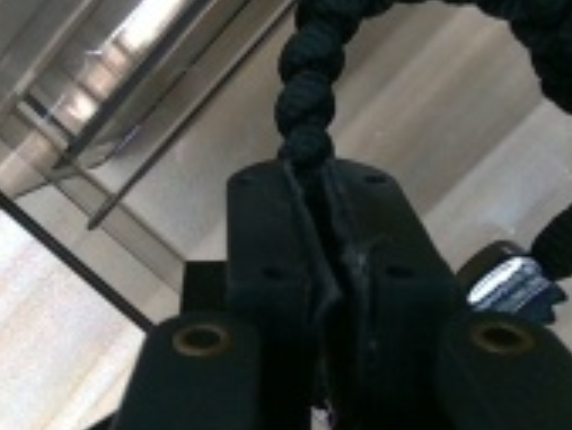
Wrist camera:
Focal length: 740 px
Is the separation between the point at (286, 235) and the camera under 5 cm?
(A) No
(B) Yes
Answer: (A) No
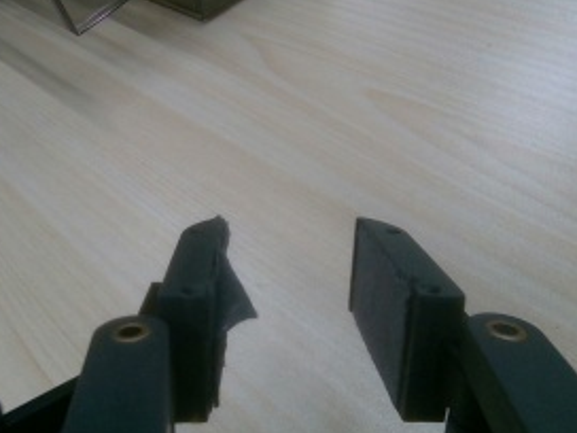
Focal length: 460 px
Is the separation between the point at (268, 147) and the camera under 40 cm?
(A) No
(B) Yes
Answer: (B) Yes
